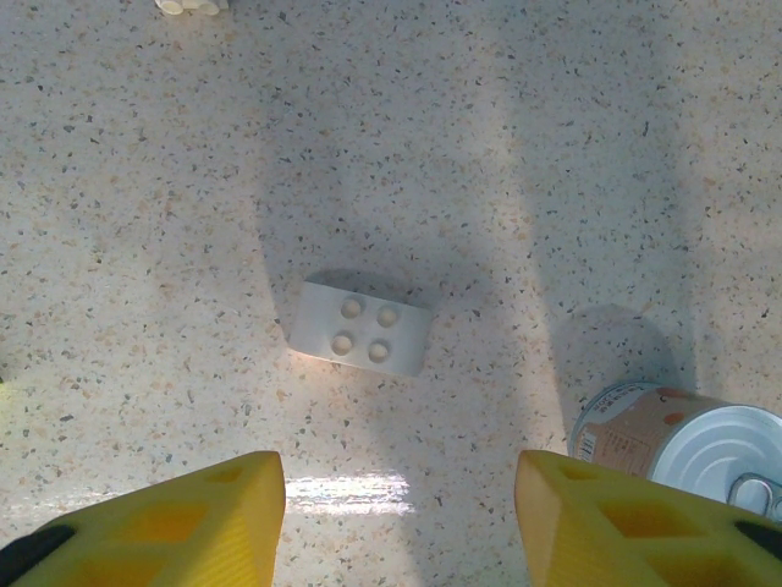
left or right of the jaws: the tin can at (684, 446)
right

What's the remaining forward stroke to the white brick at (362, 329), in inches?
4.4

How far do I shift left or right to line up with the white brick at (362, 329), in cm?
1.5 left

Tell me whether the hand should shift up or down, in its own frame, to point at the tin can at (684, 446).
down

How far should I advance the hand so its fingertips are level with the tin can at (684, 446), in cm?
7.3

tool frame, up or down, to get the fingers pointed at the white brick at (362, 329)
down

